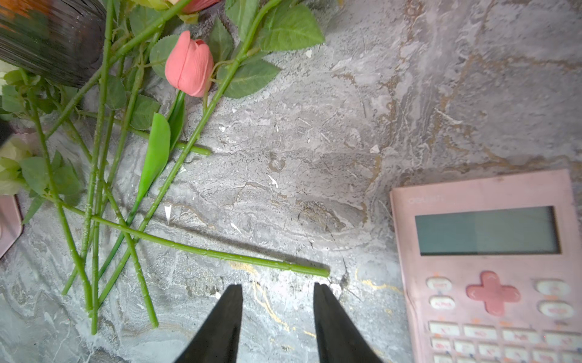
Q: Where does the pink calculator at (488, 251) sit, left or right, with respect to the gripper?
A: right
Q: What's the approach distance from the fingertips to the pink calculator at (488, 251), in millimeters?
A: 23 mm
